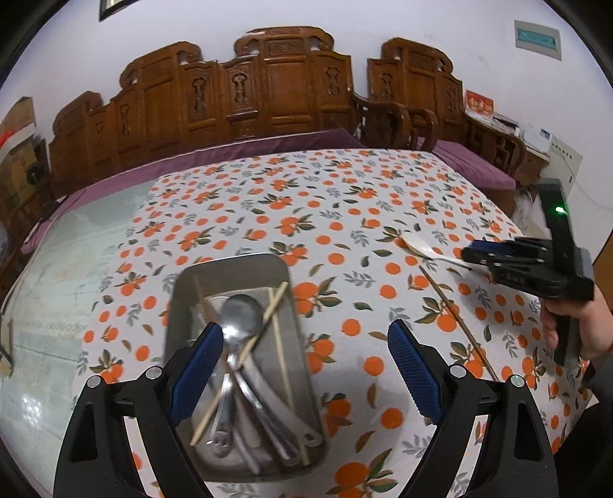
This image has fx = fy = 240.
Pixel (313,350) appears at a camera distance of 22.5 cm.
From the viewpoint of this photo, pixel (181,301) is 22.2 cm away.
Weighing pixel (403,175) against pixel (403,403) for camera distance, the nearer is pixel (403,403).
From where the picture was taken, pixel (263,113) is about 103.7 cm away.
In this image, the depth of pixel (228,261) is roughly 24.1 cm.
